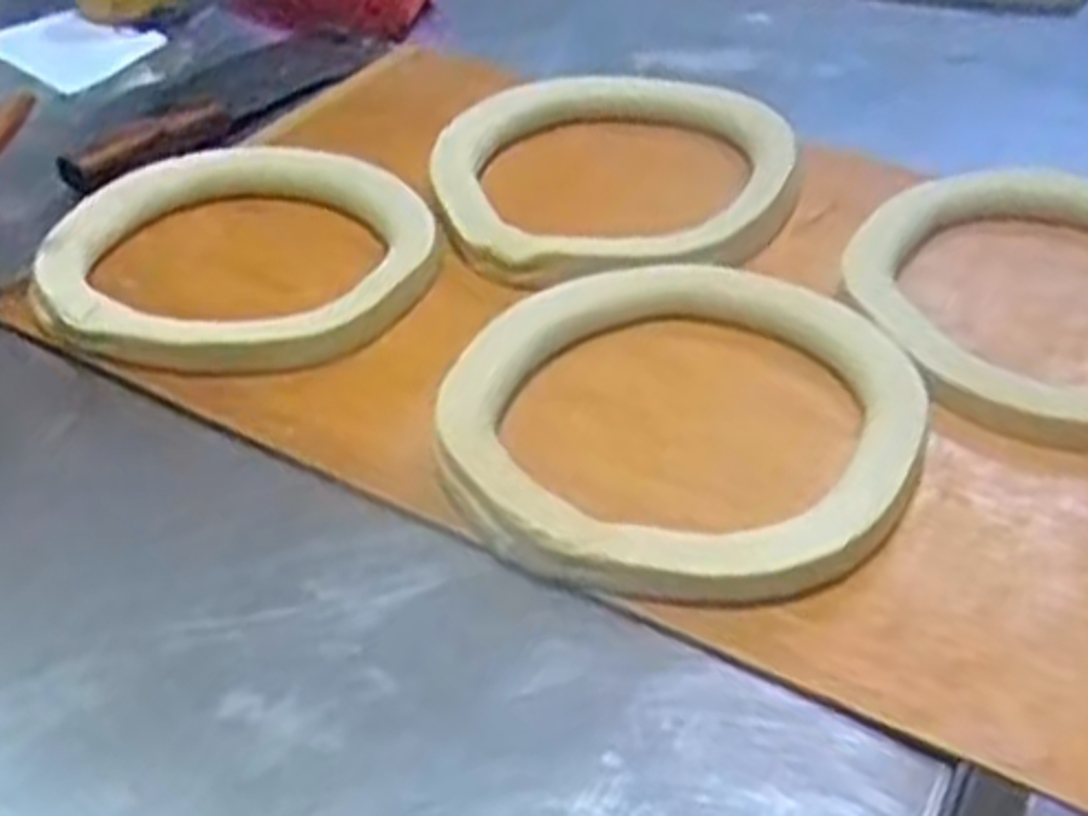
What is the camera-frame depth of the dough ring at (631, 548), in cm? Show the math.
Opposite edges: (433, 433), (929, 433)
Physical size across the view ≈ 23.8 cm
Apparent size = 929 - 433 = 496 px
Focal length ≈ 1400 px
Depth = focal length × physical size / apparent size = 1400 × 23.8 / 496 = 67.2 cm
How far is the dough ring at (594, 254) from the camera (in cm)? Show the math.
Opposite edges: (432, 191), (798, 153)
Physical size across the view ≈ 22.8 cm
Apparent size = √((798 - 432)² + (191 - 153)²) = 368 px
Depth = focal length × physical size / apparent size = 1400 × 22.8 / 368 = 86.7 cm
